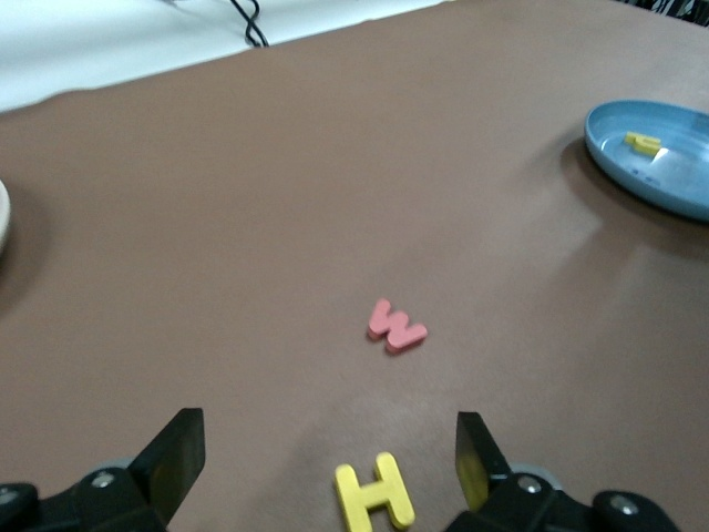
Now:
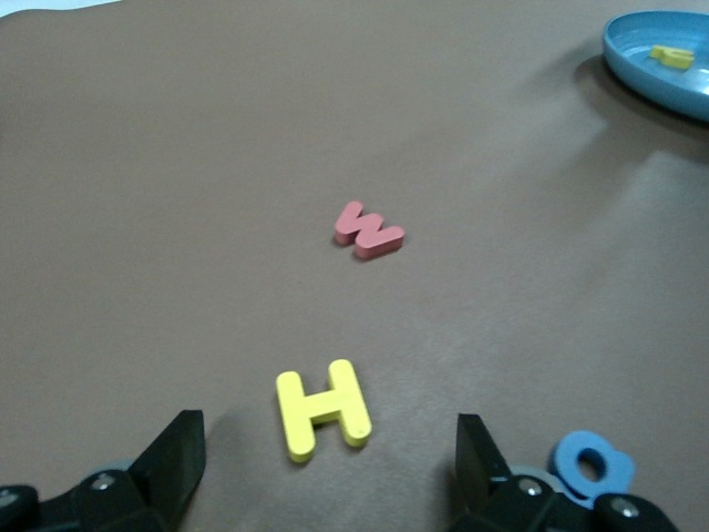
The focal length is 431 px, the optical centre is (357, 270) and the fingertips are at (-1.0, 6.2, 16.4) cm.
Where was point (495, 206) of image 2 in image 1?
[504, 302]
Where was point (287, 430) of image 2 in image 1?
[348, 517]
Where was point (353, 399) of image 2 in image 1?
[398, 489]
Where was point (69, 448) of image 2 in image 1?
out of view
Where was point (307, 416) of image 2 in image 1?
[363, 504]
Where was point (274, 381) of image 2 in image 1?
[333, 473]
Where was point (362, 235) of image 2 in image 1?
[392, 333]
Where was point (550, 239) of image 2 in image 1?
[551, 334]
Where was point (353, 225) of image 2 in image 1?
[384, 323]
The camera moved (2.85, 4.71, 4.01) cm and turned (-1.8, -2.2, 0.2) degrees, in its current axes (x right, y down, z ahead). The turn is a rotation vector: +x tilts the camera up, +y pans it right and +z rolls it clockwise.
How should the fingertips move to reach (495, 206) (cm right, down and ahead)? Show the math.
In image 1: (504, 302)
Lens distortion: small
Without the rotation = (504, 302) rotated by (1.8, 2.2, -0.2) degrees = (523, 288)
Parallax in y = 288 - 206 = 82 px
Pixels from centre = 288 - 270 = 18 px
Depth = (focal length * move down - pixels from centre * move ahead) / parallax = (431 * 4.71 - 18 * 4.01) / 82 = (2030.01 - 72.18) / 82 = 1957.83 / 82 = 23.9 cm
Right of the camera = (x - centre x) * depth / focal length = (495 - 357) * 23.9 / 431 = 7.7 cm
Down from the camera = (y - centre y) * depth / focal length = (206 - 270) * 23.9 / 431 = -3.5 cm
From the fingertips = (right, down, depth) - fingertips = (7.7, -3.5, 23.9) - (-1.0, 6.2, 16.4) = (8.7, -9.7, 7.5) cm
Between the fingers? no
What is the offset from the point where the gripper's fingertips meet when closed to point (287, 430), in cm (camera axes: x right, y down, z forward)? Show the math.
In image 1: (348, 517)
Lens distortion: small
Without the rotation = (348, 517) rotated by (1.8, 2.2, -0.2) degrees = (365, 499)
Parallax in x = 365 - 287 = 78 px
Pixels from centre = 365 - 357 = 8 px
Depth = (focal length * move right - pixels from centre * move ahead) / parallax = (431 * 2.85 - 8 * 4.01) / 78 = (1228.35 - 32.08) / 78 = 1196.27 / 78 = 15.3 cm
Right of the camera = (x - centre x) * depth / focal length = (287 - 357) * 15.3 / 431 = -2.5 cm
Down from the camera = (y - centre y) * depth / focal length = (430 - 270) * 15.3 / 431 = 5.7 cm
From the fingertips = (right, down, depth) - fingertips = (-2.5, 5.7, 15.3) - (-1.0, 6.2, 16.4) = (-1.5, -0.5, -1.1) cm
Between the fingers? yes
